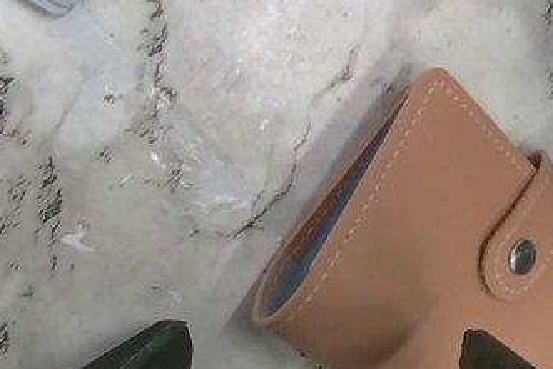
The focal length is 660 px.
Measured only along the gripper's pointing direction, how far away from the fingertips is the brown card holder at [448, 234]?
1.2 in.
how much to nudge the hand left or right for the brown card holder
1.2 in right.
